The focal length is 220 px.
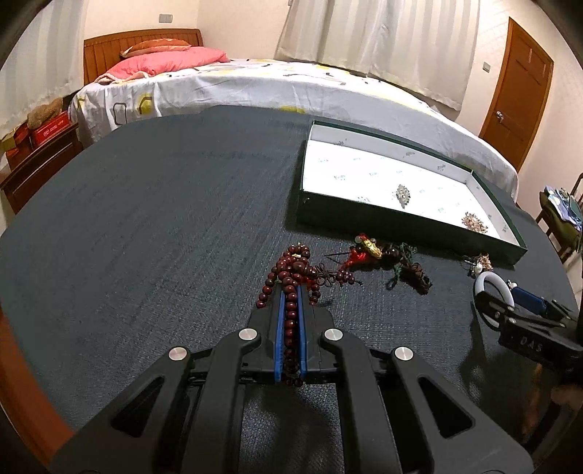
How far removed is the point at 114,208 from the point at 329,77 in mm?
955

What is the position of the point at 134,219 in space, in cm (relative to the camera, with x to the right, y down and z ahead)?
(-15.2, -1.6, 17.9)

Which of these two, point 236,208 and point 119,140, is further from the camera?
point 119,140

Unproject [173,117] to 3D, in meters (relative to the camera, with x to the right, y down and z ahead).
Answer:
(-0.247, -0.248, 0.376)

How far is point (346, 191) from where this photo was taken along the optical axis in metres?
0.247

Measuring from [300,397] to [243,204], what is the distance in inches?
6.69

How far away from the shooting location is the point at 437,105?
1444 millimetres

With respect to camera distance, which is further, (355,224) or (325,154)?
(325,154)

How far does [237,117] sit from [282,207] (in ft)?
0.994

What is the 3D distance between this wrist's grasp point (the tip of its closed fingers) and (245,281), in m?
0.040

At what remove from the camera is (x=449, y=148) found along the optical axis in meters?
0.504

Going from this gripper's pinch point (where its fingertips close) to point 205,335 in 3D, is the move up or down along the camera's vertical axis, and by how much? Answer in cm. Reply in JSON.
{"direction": "down", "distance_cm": 2.7}

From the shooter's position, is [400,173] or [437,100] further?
[437,100]

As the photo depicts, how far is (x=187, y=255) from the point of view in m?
0.162

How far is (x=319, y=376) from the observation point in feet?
0.211

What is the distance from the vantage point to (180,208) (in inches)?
7.76

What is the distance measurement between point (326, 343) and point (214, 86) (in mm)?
731

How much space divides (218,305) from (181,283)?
33 mm

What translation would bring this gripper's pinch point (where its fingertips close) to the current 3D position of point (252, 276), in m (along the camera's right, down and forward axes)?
(-0.028, -0.005, 0.027)

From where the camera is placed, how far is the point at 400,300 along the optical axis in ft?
0.513

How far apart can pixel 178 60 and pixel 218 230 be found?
129.7cm

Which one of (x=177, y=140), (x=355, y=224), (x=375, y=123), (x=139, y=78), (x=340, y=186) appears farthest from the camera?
(x=139, y=78)

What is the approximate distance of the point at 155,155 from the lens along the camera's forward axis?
26.6 cm

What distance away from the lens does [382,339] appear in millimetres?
133

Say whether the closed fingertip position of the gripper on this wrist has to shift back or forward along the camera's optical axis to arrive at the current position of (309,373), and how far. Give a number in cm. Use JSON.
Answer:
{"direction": "back", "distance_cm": 6.7}

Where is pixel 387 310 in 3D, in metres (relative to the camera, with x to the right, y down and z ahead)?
(0.071, 0.055, 0.150)

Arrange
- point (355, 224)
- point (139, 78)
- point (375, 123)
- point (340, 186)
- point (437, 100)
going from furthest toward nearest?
point (437, 100) > point (139, 78) > point (375, 123) > point (340, 186) > point (355, 224)
